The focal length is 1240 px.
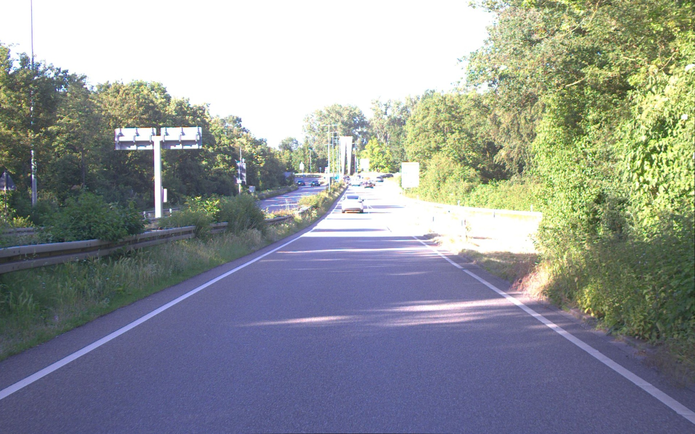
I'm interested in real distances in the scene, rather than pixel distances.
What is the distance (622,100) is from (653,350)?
22931 mm

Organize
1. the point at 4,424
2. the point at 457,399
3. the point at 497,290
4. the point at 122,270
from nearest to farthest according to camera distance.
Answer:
the point at 4,424
the point at 457,399
the point at 122,270
the point at 497,290

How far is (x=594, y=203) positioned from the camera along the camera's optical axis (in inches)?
1371

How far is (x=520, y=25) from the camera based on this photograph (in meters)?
29.6

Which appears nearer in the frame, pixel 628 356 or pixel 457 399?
pixel 457 399

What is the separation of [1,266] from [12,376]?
4.19 m

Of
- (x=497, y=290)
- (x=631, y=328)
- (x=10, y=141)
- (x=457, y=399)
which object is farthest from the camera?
(x=10, y=141)

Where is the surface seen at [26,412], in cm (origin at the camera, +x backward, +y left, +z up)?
(-892, 229, -143)

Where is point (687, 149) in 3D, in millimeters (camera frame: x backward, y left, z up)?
(-21595, -5965, 1099)

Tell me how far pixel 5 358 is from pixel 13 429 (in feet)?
12.0

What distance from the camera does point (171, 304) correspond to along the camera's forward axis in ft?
59.8

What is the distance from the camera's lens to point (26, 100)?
52.4 meters

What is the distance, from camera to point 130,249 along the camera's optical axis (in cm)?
2237

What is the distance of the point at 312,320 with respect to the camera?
16.0 meters

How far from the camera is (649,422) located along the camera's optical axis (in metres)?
8.84

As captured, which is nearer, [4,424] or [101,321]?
[4,424]

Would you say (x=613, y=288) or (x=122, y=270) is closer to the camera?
(x=613, y=288)

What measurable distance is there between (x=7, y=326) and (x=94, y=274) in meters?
3.94

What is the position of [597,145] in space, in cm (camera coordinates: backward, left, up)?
(-3528, -716, 189)

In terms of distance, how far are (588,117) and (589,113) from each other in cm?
26

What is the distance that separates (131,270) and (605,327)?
786 cm

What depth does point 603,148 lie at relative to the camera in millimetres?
30680

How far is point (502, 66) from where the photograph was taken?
2905 cm
